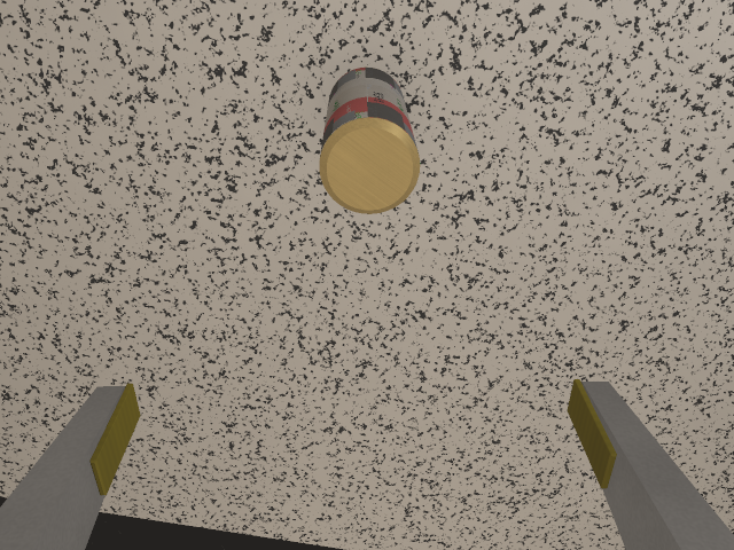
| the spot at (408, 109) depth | 439 mm |
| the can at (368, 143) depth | 314 mm |
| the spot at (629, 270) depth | 507 mm |
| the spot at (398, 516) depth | 651 mm |
